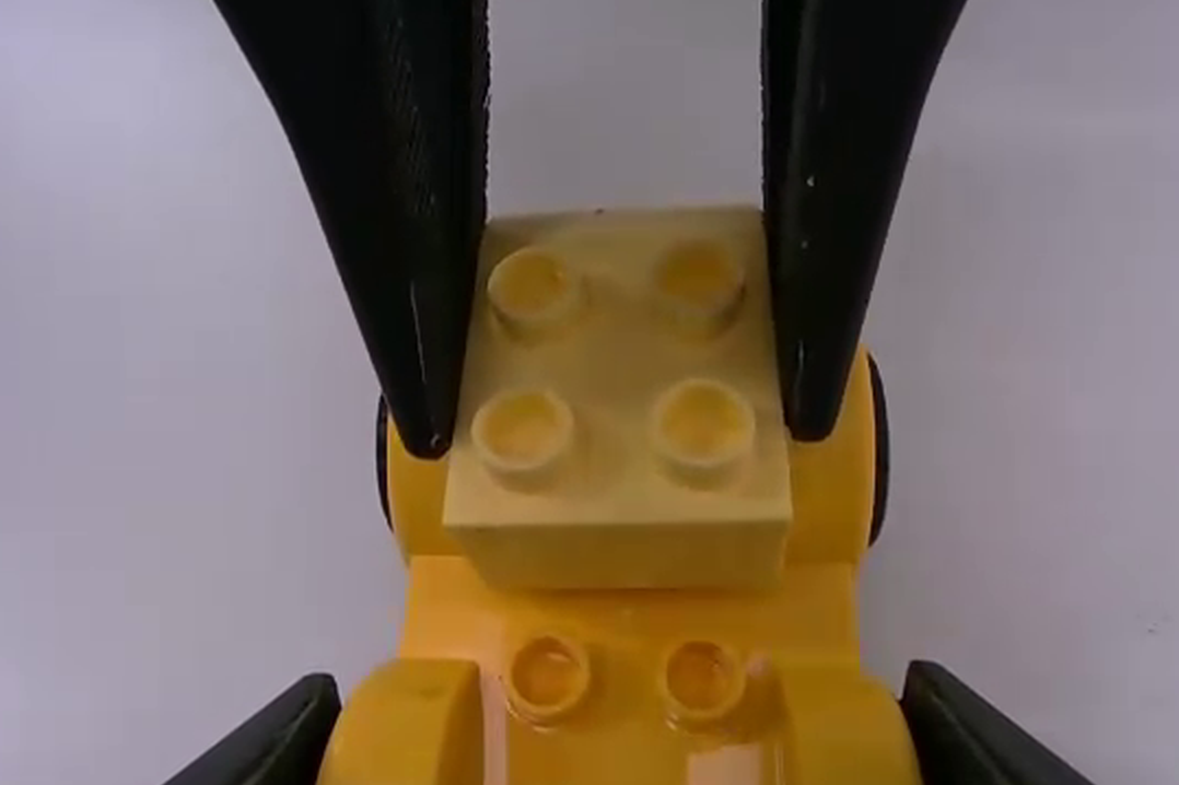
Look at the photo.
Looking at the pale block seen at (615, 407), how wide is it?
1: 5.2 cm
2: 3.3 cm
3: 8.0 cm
2: 3.3 cm
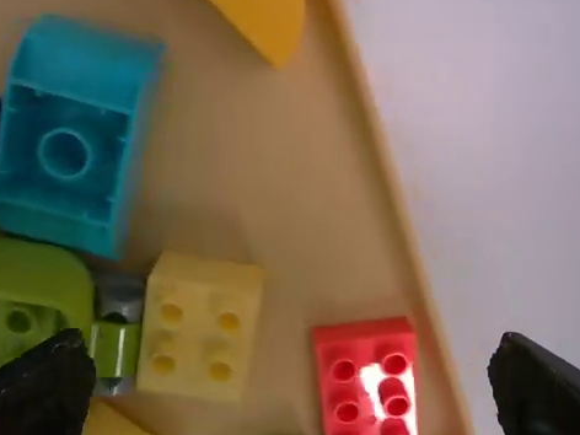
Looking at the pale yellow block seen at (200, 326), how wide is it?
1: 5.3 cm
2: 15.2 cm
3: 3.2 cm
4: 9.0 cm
3: 3.2 cm
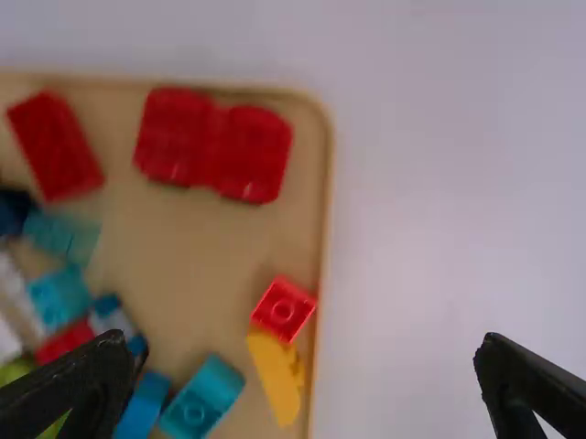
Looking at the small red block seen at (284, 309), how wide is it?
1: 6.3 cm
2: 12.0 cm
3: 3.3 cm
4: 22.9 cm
3: 3.3 cm
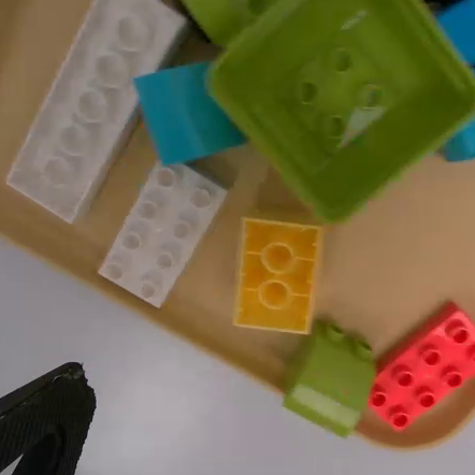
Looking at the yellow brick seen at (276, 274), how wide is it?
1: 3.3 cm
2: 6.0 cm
1: 3.3 cm
